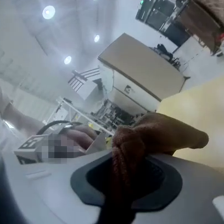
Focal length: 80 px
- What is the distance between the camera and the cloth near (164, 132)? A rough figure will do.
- 0.1m
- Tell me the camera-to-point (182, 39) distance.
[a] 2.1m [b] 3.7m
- a
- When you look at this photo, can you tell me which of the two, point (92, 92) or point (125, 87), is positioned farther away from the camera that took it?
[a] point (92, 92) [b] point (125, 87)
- a
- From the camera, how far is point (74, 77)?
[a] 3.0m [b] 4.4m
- b
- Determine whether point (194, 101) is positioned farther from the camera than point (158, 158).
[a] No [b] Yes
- b
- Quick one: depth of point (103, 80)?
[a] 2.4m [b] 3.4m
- a
